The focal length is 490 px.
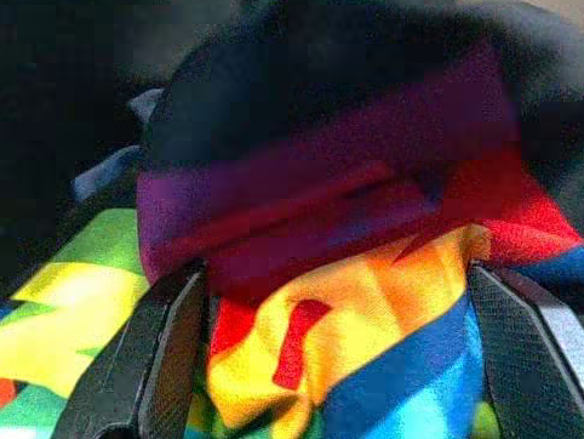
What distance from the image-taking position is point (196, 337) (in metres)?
0.104

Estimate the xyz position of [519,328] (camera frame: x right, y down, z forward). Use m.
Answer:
(0.041, 0.020, 0.090)

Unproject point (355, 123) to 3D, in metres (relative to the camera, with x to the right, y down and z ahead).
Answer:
(0.013, -0.020, 0.101)

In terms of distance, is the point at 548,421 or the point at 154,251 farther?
the point at 154,251

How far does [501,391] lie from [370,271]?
0.034 metres

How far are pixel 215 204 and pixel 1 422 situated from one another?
0.062m

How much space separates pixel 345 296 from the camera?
105 millimetres

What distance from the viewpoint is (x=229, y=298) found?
115mm

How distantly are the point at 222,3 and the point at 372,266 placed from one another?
0.928ft

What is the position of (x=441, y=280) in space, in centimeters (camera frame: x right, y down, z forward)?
(3.2, 1.3, 10.4)

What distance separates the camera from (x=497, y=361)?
9.5 cm

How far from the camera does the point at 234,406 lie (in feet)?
0.324

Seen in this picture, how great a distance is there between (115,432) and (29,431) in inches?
1.63

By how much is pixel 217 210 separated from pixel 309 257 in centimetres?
2.3

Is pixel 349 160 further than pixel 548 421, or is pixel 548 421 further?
pixel 349 160

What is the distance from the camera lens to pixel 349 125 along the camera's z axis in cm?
10.1

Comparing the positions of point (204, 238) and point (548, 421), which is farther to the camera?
point (204, 238)

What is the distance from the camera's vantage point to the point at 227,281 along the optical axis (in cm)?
11.4

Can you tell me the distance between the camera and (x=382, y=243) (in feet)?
0.350

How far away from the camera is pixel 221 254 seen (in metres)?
0.112
